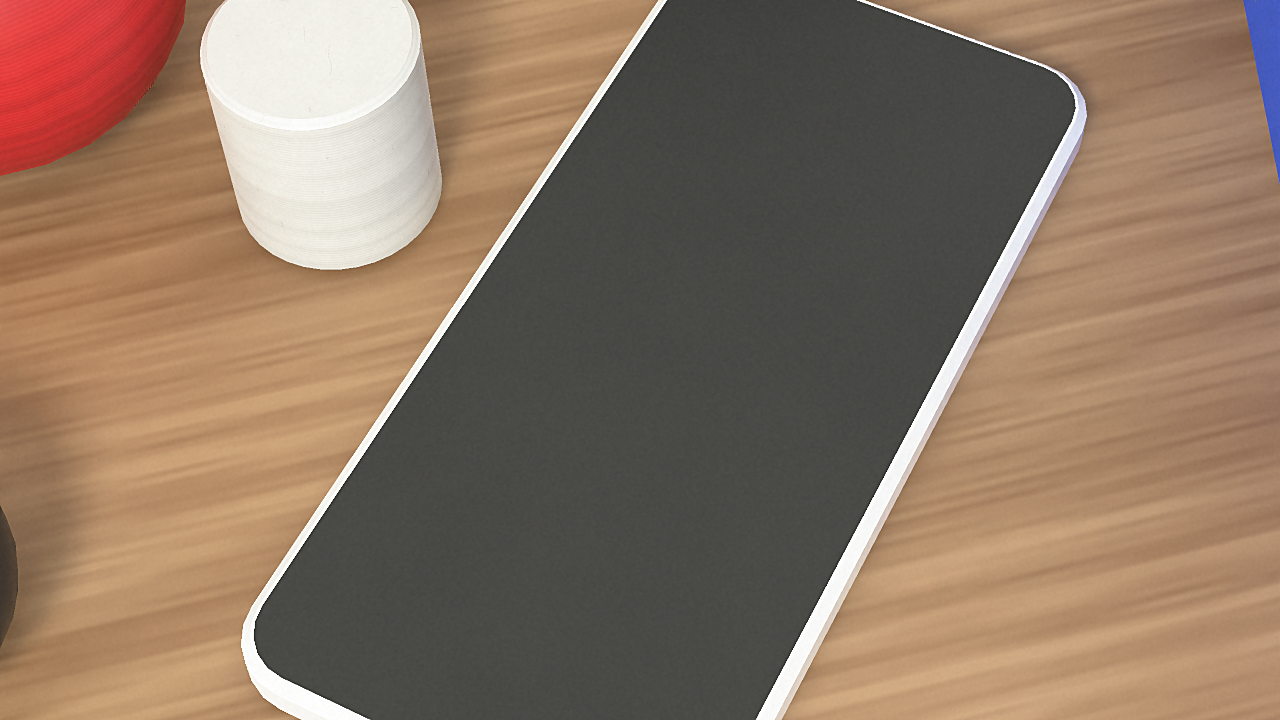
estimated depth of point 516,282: 15 inches.
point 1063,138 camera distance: 15 inches.
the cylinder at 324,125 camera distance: 14 inches.
